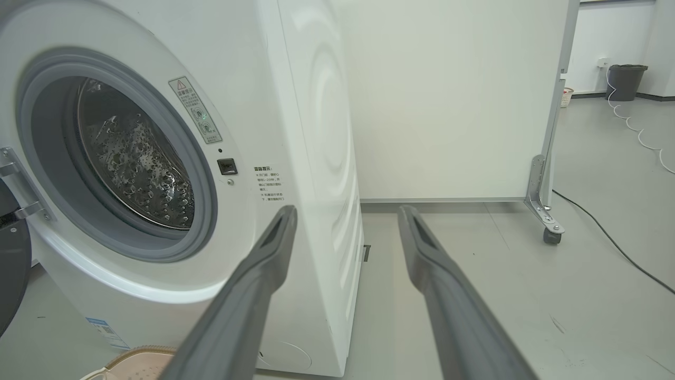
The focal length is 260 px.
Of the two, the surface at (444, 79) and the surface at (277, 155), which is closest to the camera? the surface at (277, 155)
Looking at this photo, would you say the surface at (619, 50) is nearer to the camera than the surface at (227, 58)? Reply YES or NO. NO
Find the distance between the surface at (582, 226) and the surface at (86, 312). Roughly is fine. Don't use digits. one hundred thirty-four centimetres
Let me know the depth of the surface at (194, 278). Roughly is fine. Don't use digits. forty-two centimetres
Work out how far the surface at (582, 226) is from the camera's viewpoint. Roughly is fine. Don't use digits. eighty centimetres
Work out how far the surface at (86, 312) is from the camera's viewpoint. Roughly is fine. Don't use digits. fifty-one centimetres
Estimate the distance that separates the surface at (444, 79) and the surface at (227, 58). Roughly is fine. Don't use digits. sixty-six centimetres
